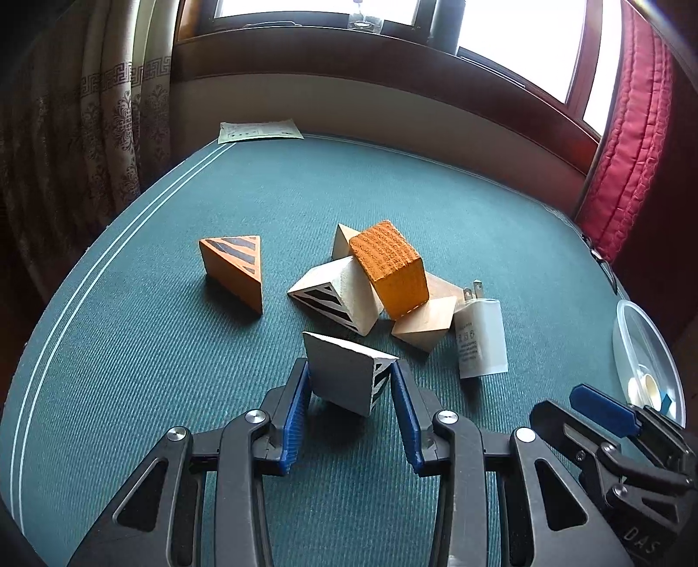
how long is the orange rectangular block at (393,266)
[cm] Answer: 5.8 cm.
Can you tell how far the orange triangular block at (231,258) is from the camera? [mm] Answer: 143 mm.
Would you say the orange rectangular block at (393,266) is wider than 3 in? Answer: No.
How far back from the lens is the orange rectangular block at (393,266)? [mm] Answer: 144 mm.
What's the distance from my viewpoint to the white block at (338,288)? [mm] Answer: 150 mm.
